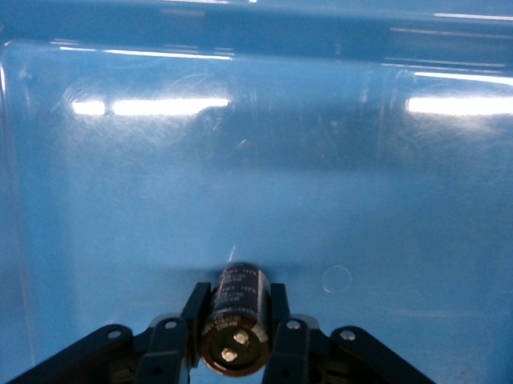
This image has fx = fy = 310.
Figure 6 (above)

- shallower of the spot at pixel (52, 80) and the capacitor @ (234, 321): the capacitor @ (234, 321)
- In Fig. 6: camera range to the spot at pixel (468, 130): 15 centimeters
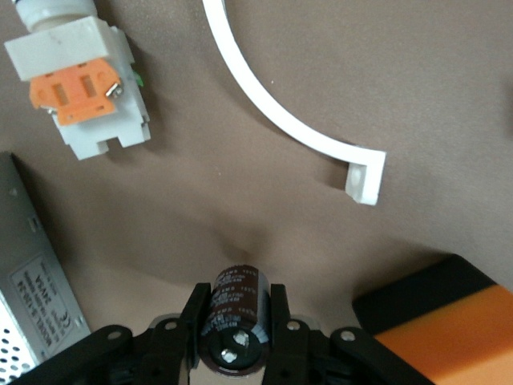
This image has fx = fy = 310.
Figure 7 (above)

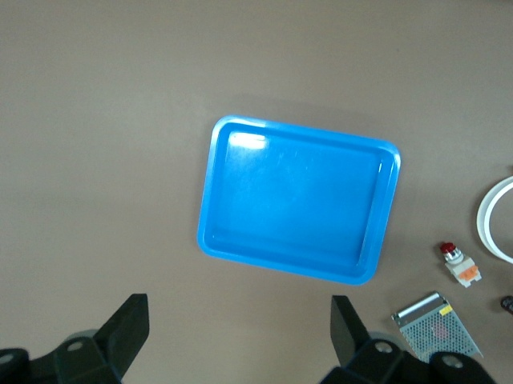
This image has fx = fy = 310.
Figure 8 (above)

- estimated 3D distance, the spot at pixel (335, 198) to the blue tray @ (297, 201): 7 centimeters
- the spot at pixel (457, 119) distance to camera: 54 centimeters
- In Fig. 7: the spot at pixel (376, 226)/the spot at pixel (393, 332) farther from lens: the spot at pixel (376, 226)
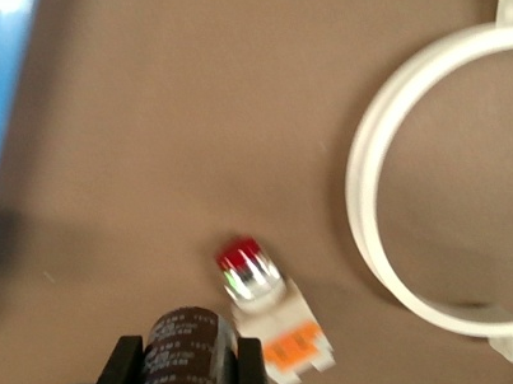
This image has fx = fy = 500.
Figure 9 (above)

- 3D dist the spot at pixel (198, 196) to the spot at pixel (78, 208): 6 centimeters
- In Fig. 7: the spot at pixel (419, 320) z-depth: 14 centimeters
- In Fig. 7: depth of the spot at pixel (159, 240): 17 centimeters
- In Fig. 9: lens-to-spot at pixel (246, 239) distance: 25 centimeters
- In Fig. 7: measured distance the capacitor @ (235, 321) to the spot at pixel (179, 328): 2 centimeters
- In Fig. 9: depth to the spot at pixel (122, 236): 25 centimeters
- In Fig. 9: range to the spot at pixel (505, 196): 28 centimeters
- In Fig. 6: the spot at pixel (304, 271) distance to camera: 17 centimeters
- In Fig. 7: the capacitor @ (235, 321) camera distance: 12 centimeters
